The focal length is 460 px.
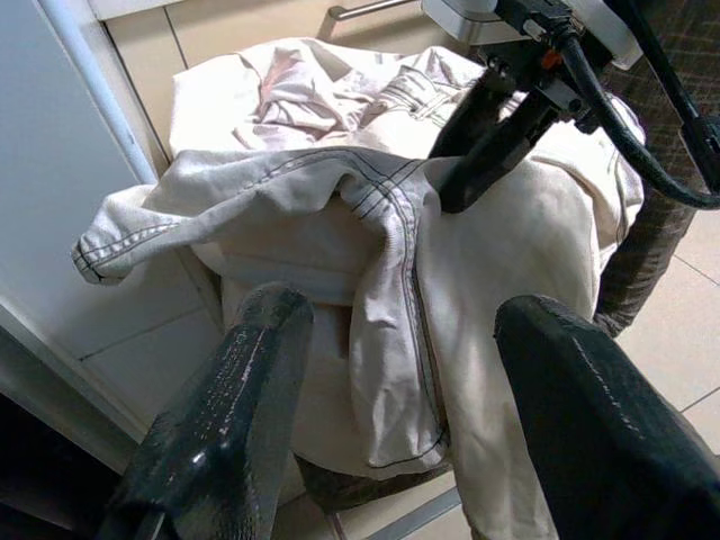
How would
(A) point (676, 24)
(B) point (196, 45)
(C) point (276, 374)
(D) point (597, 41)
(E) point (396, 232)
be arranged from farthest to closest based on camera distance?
(B) point (196, 45) > (A) point (676, 24) > (E) point (396, 232) > (D) point (597, 41) > (C) point (276, 374)

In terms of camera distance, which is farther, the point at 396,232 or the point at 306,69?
the point at 306,69

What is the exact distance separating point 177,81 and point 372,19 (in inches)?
11.41

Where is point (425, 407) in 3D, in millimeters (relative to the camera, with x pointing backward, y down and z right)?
(-293, 87, 40)

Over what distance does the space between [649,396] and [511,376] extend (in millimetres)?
36

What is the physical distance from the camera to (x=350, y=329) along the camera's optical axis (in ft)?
0.925

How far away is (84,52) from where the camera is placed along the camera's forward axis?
261 millimetres

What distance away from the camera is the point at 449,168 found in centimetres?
25.6

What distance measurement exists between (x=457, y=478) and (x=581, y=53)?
0.863 feet

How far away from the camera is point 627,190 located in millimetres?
360

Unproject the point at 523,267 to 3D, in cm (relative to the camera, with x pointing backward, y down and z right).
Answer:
(-29.4, -0.4, 10.4)

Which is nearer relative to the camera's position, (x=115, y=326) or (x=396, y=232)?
(x=396, y=232)

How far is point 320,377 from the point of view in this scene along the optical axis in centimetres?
32.2

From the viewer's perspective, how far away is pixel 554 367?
75 mm

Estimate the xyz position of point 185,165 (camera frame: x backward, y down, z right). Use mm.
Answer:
(-258, -61, -102)

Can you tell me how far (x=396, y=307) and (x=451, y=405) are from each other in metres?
0.075

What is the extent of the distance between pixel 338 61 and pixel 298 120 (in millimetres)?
143

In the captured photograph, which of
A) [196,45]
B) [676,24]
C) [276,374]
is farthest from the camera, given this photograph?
[196,45]

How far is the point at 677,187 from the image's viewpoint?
0.151 metres

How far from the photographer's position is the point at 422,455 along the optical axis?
0.306 meters

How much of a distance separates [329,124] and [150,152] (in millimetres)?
158

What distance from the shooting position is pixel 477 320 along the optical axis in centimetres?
27.9

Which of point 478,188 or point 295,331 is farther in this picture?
point 478,188
